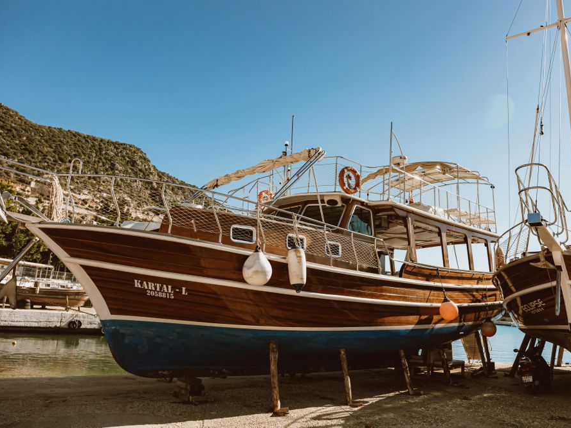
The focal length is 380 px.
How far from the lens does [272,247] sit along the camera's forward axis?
621cm

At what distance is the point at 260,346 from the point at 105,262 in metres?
2.69

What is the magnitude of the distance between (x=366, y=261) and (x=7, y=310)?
60.8 feet

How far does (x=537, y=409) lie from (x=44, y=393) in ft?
27.3

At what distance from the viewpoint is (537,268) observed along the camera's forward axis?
23.7ft

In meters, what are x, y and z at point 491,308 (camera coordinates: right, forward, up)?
(5.52, 10.07, -2.52)

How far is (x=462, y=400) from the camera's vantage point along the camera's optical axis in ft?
23.4

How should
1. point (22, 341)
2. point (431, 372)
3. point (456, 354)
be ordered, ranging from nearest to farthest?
1. point (431, 372)
2. point (22, 341)
3. point (456, 354)

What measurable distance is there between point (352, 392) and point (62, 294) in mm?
21125

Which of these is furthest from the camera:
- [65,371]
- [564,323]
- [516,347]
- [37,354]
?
[516,347]

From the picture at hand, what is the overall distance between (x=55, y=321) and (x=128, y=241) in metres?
17.3

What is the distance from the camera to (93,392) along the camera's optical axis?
6.52 meters

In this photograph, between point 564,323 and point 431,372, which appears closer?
point 564,323

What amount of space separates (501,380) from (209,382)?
7.15 m

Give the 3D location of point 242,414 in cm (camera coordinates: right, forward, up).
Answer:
(-64, 569, -301)

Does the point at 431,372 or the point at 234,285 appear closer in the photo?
the point at 234,285

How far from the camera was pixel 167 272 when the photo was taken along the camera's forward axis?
5.48 metres

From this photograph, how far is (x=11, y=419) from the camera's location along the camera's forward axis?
484cm

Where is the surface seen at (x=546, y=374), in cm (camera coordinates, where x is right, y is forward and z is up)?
(548, 790, -339)

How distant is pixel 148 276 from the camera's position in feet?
17.8

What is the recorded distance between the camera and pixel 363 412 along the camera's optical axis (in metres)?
6.05

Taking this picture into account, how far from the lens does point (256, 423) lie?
5.23 m

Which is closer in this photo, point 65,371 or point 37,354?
point 65,371
